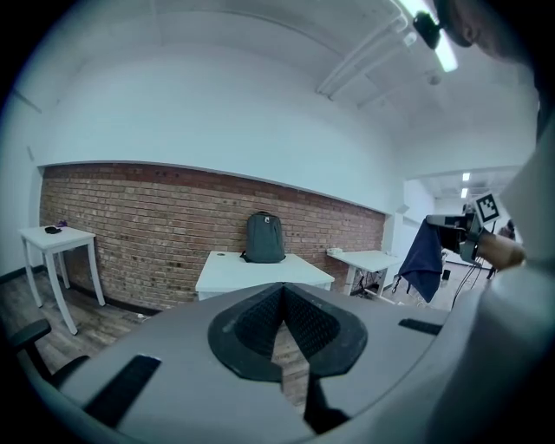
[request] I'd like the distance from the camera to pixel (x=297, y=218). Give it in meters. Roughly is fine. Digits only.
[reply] 1.32
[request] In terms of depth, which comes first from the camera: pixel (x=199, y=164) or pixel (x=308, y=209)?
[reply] pixel (x=199, y=164)
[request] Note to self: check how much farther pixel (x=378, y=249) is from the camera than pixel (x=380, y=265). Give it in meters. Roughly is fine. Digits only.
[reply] 0.89
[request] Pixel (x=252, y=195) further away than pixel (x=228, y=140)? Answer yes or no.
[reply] Yes.
